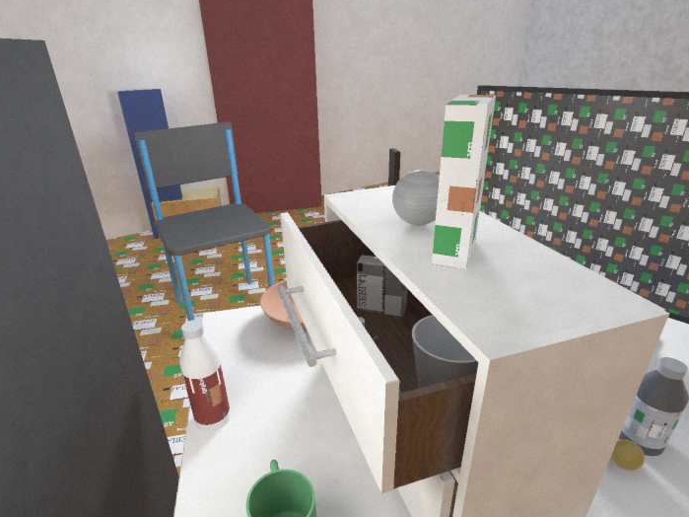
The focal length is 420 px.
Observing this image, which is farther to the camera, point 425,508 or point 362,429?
point 425,508

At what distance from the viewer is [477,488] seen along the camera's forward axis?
0.406 m

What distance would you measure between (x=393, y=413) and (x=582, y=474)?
268mm

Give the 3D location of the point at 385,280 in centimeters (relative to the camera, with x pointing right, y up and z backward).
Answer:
(6.1, -3.4, -62.5)

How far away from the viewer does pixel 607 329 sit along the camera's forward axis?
364mm

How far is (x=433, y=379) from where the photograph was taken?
1.495 feet

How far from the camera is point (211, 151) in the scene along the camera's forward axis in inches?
76.17

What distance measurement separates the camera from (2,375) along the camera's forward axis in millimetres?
473

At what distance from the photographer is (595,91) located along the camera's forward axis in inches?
28.57

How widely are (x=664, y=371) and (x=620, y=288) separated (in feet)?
0.819

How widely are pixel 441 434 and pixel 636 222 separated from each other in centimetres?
59.3

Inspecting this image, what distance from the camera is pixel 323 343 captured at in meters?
0.523

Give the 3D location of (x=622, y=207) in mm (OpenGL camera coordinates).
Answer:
(481, 87, -755)

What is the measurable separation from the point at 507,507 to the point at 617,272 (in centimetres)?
53.7

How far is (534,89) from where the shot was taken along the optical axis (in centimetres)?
78.8

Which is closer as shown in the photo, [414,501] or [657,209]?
[414,501]

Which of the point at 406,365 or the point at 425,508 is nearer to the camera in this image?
the point at 425,508
